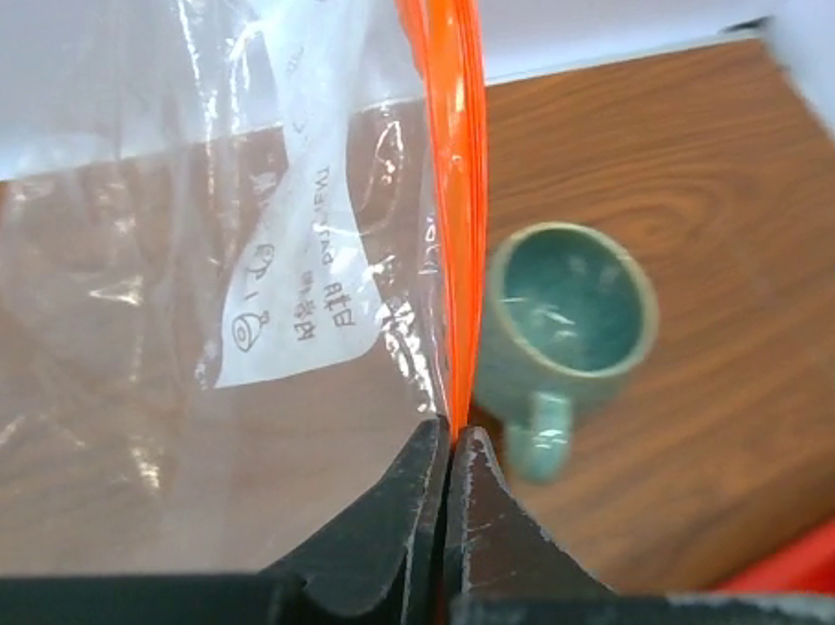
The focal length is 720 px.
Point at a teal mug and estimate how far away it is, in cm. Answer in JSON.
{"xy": [569, 318], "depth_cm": 45.4}
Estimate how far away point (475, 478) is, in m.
0.11
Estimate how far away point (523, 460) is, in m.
0.35
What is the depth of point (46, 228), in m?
0.38
